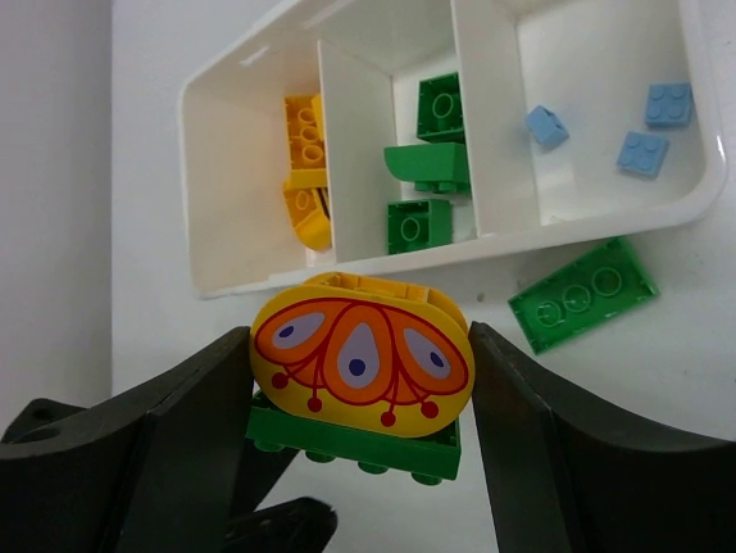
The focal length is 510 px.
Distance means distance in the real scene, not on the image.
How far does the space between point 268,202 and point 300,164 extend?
41 millimetres

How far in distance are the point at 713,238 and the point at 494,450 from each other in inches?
6.21

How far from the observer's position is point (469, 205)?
282mm

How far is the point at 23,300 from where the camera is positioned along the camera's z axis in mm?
634

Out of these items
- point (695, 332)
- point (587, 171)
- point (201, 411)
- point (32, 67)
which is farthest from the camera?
point (32, 67)

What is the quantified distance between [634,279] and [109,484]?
214 mm

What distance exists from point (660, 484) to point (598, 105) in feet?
0.744

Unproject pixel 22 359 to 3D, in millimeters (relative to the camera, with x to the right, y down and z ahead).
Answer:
(-429, 104, 635)

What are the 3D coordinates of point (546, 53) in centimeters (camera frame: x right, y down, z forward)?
(9.0, -11.2, 25.0)

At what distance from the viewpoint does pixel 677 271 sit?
0.707ft

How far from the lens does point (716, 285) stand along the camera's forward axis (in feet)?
0.675

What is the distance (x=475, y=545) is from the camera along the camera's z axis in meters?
0.286

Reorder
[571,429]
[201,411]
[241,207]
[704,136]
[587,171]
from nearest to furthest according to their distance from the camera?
[571,429]
[201,411]
[704,136]
[587,171]
[241,207]

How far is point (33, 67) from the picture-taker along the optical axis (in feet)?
2.087

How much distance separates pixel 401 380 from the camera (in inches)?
5.28

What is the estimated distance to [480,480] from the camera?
0.283 metres

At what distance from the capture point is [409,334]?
0.432 ft

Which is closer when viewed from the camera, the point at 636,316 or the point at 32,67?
the point at 636,316

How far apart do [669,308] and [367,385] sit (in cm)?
15.7

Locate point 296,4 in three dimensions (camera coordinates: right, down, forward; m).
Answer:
(-0.035, -0.134, 0.247)

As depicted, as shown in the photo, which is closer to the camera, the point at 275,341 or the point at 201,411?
the point at 201,411

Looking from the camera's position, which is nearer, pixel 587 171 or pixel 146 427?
pixel 146 427
